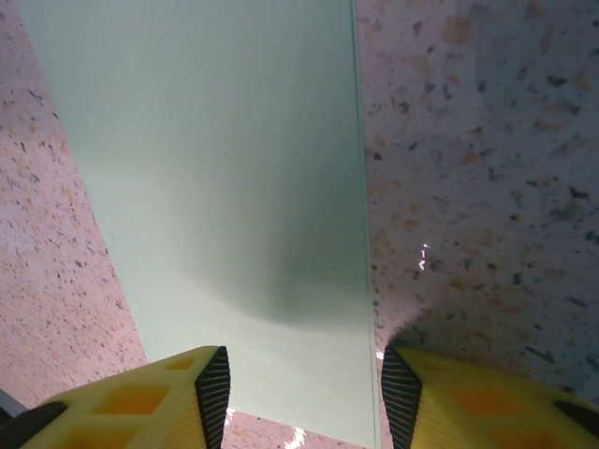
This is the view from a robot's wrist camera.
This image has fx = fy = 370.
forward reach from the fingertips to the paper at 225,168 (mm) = 20
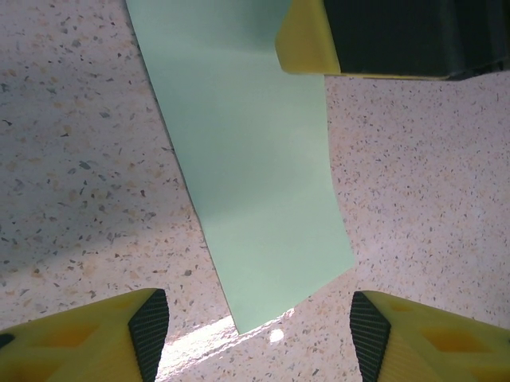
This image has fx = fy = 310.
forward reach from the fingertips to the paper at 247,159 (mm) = 105
